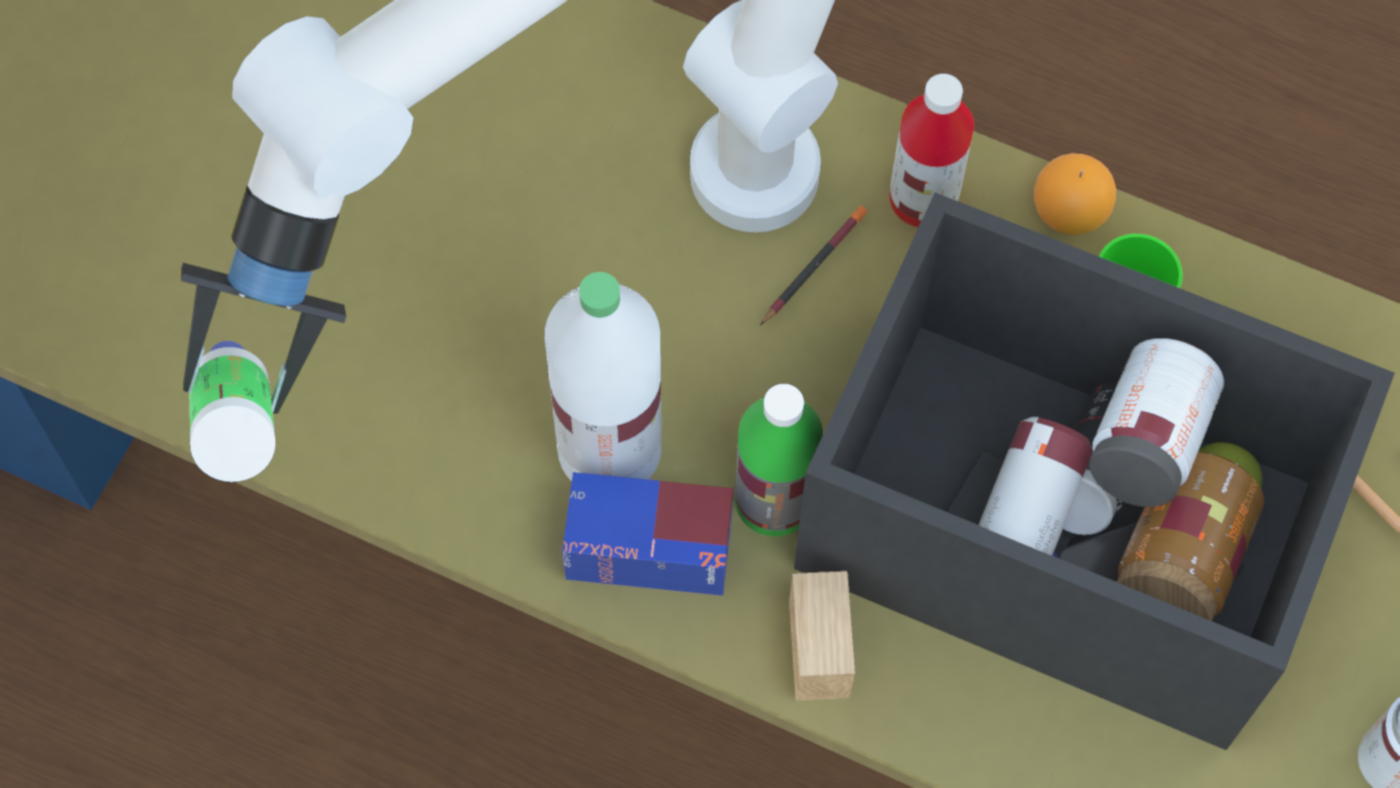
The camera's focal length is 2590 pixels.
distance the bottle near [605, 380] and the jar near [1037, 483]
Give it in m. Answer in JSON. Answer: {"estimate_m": 0.35}
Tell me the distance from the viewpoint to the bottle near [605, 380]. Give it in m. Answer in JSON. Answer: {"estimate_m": 1.96}
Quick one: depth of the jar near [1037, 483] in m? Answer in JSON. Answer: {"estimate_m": 2.01}
